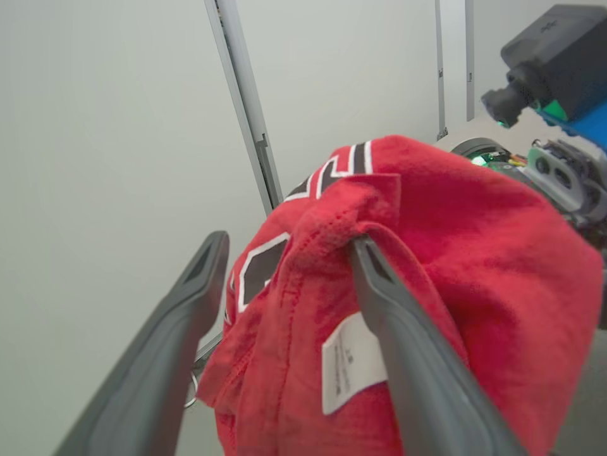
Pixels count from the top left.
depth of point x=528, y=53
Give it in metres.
0.105
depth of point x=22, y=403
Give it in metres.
0.518
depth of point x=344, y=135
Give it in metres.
0.996
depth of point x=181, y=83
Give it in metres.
0.614
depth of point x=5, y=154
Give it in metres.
0.445
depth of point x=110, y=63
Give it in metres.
0.518
